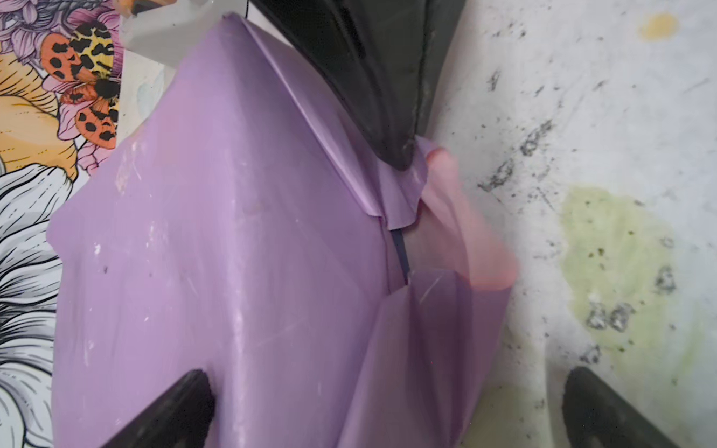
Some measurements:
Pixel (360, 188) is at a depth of one hundred twenty-three millimetres.
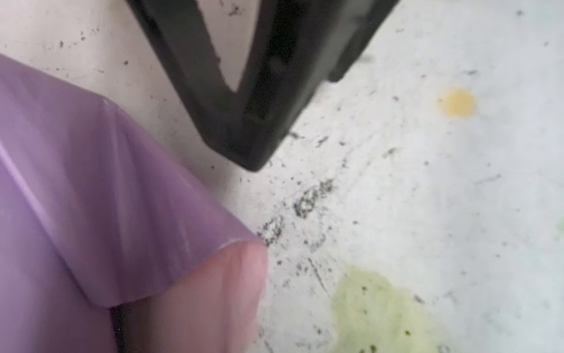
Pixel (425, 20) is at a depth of one hundred thirteen millimetres.
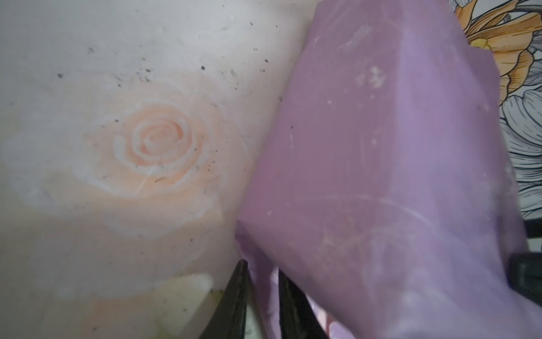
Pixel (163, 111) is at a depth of ninety-eight millimetres.
